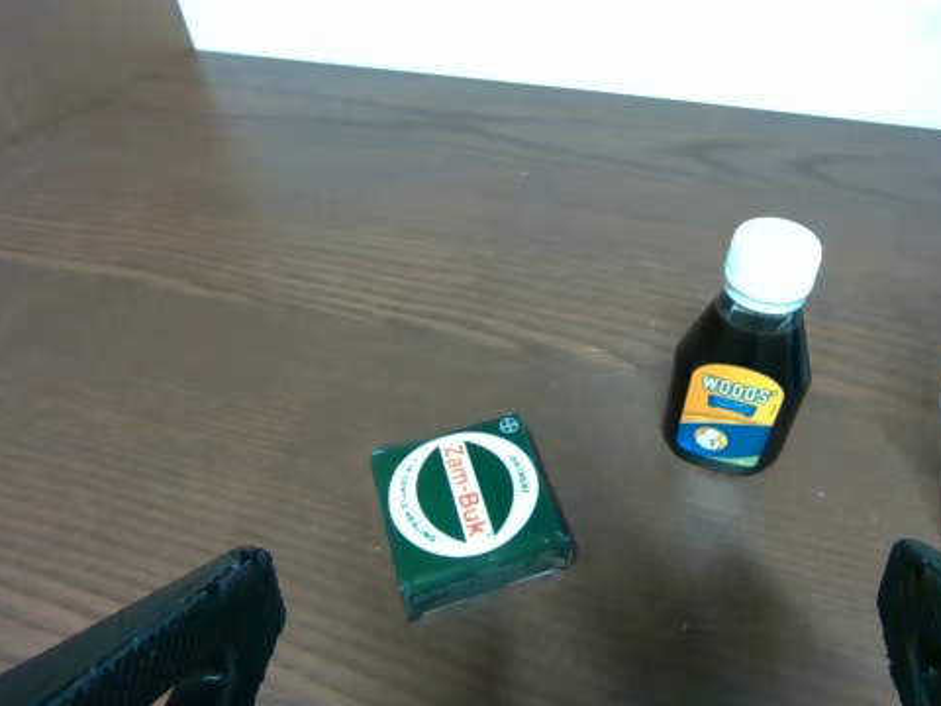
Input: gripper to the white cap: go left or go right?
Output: right
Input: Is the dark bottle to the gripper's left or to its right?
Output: right
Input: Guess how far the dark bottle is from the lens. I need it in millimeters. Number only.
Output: 236
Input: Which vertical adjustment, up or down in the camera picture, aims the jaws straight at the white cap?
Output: up
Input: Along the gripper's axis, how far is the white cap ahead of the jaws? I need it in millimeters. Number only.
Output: 138
